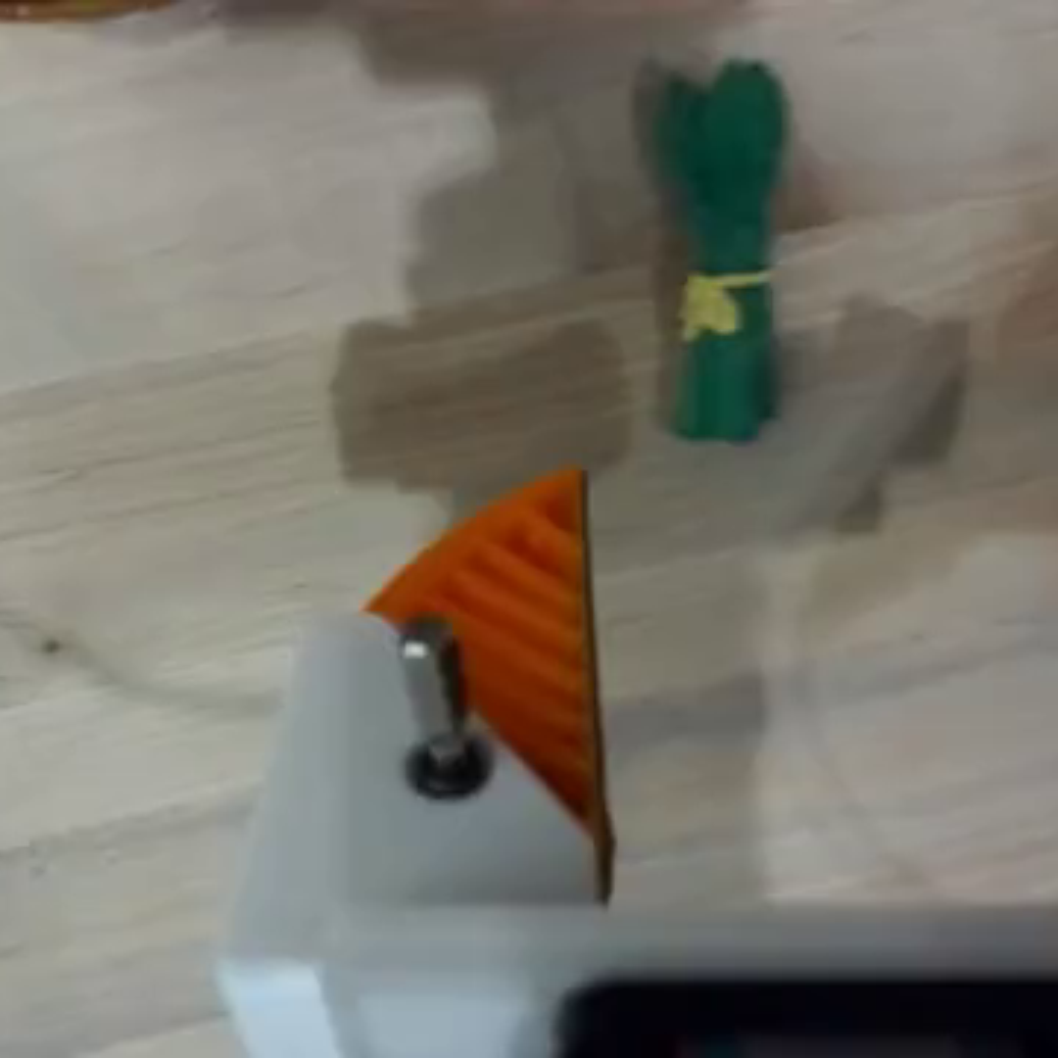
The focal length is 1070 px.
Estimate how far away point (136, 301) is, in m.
0.290
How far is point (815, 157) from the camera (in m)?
0.306
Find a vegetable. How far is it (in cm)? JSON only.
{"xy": [715, 251], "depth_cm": 28.6}
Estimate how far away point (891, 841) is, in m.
0.356
